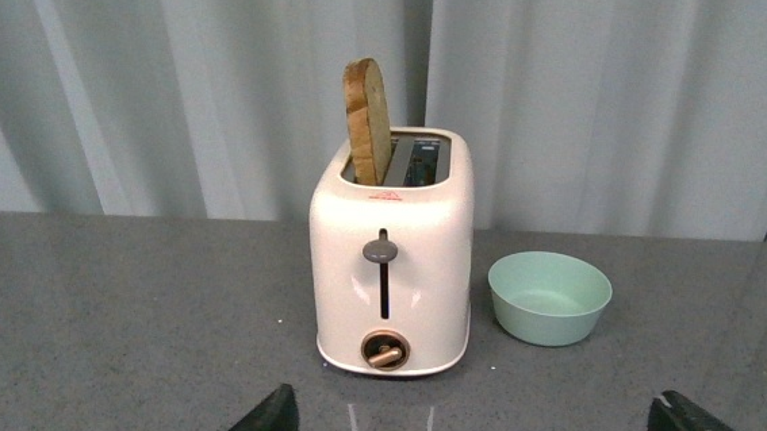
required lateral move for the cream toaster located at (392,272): left
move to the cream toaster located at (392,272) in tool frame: left 0.029 m / down 0.115 m / forward 0.275 m
